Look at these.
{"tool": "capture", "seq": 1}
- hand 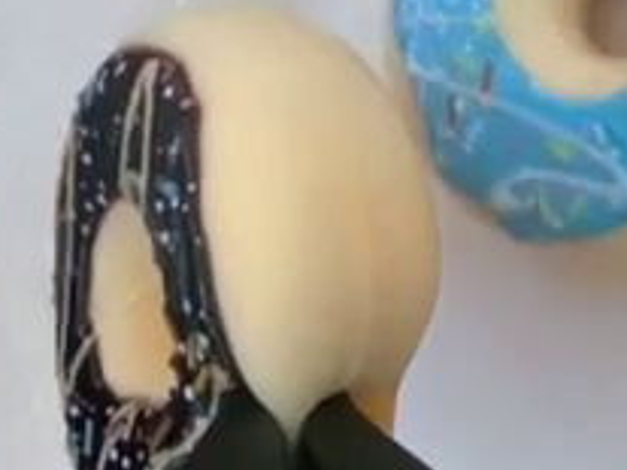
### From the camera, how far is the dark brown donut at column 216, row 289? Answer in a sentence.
That's 10.4 centimeters.

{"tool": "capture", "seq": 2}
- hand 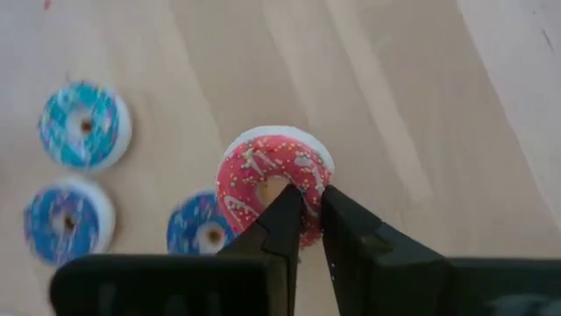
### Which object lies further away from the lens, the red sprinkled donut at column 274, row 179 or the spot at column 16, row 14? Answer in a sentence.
The spot at column 16, row 14 is farther.

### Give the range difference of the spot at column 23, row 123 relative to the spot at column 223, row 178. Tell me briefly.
by 6.7 centimeters

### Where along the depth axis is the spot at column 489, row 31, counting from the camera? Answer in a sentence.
It's 14.6 centimeters away.

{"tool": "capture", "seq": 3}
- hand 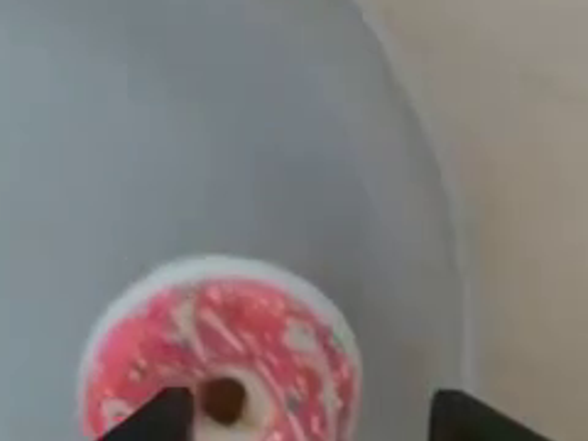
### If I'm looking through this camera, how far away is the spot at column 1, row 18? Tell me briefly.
Estimated at 13.0 centimeters.

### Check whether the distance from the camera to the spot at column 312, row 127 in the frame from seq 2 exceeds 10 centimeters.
yes

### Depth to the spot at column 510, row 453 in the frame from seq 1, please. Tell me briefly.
Roughly 18.9 centimeters from the viewpoint.

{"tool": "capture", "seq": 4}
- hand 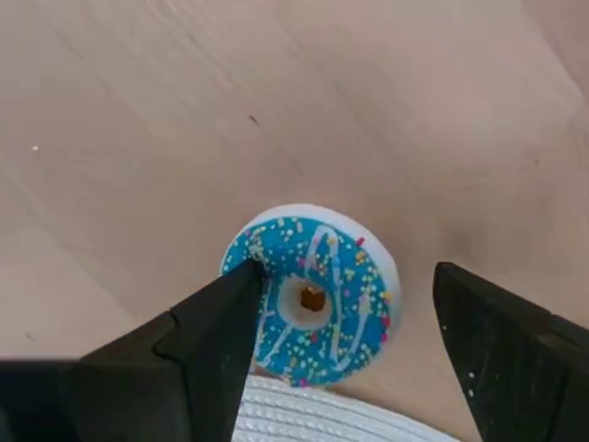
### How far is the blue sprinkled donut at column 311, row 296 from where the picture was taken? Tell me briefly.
Depth: 10.7 centimeters.

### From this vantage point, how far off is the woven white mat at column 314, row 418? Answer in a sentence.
It's 12.7 centimeters away.

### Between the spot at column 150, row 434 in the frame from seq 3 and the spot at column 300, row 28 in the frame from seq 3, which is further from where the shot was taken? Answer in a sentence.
The spot at column 300, row 28 in the frame from seq 3, it's more distant.

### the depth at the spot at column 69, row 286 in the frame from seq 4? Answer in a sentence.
The spot at column 69, row 286 in the frame from seq 4 sits about 12.5 centimeters away.

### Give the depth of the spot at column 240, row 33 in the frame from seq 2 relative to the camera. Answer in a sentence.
I'd say 15.9 centimeters.

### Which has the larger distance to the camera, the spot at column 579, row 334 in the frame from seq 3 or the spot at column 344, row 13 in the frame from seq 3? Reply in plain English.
The spot at column 579, row 334 in the frame from seq 3, I'd say.

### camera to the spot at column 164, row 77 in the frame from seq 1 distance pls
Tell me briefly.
Around 11.7 centimeters.

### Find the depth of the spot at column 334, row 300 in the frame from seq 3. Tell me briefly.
Depth: 13.9 centimeters.

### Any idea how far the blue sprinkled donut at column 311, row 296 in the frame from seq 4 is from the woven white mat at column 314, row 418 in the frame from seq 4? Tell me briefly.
Close to 4.8 centimeters.

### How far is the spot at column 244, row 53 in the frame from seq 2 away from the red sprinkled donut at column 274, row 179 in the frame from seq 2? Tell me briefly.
Estimated: 8.9 centimeters.

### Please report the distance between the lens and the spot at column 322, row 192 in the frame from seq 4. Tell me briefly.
Somewhere near 10.7 centimeters.

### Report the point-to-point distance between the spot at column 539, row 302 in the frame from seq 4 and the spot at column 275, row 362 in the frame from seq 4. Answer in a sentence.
It's about 7.8 centimeters.

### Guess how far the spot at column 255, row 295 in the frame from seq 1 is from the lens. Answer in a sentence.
It's 10.1 centimeters away.

